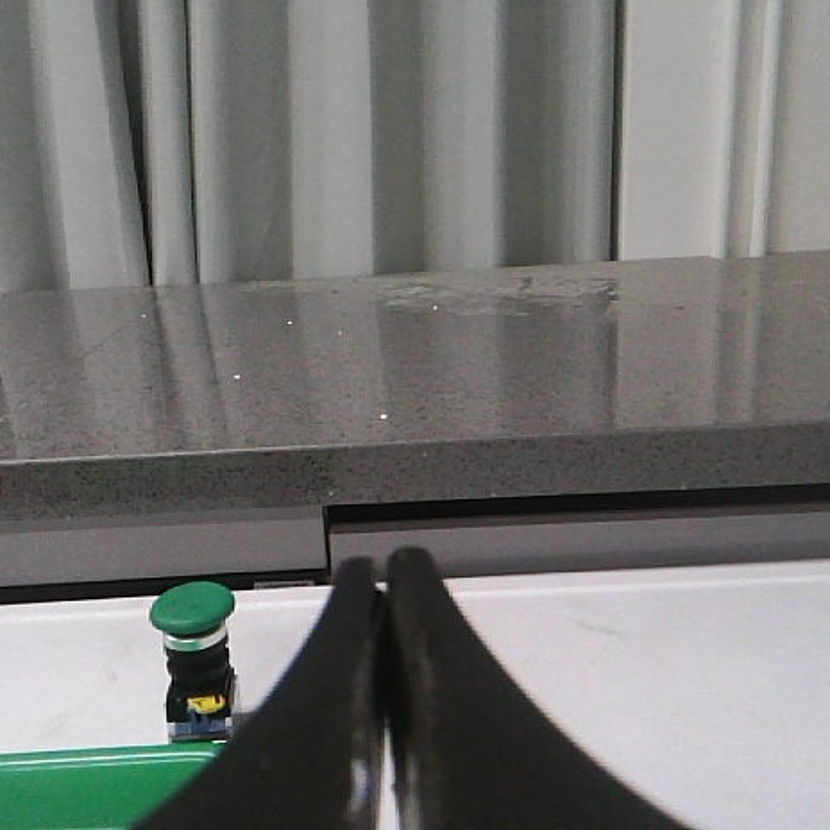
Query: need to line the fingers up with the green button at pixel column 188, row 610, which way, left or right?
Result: left
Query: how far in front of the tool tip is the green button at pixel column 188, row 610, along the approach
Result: 239 millimeters
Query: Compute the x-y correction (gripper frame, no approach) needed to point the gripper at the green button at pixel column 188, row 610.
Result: 89 millimeters to the left and 167 millimeters down
